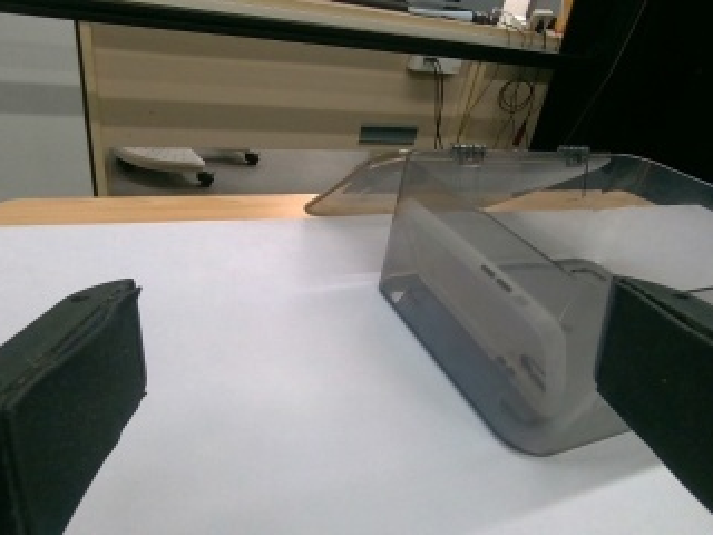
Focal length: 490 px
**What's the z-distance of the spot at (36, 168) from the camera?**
1.178 m

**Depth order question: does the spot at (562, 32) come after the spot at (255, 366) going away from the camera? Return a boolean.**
true

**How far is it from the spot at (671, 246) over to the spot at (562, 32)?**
1.225 m

